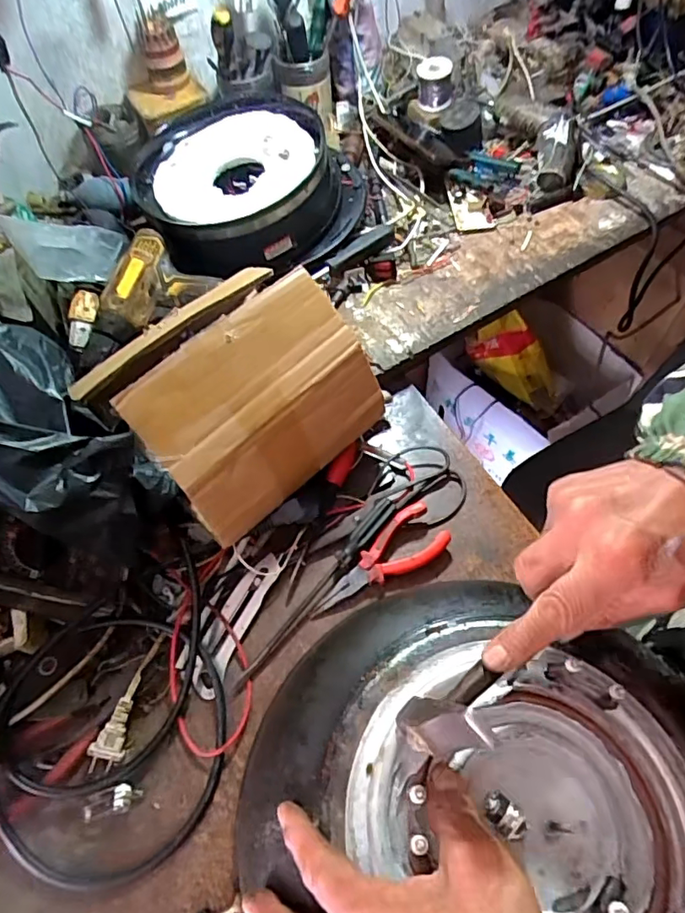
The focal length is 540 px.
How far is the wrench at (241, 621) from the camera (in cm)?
48.6
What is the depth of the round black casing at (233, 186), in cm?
69.2
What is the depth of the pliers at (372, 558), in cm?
50.5
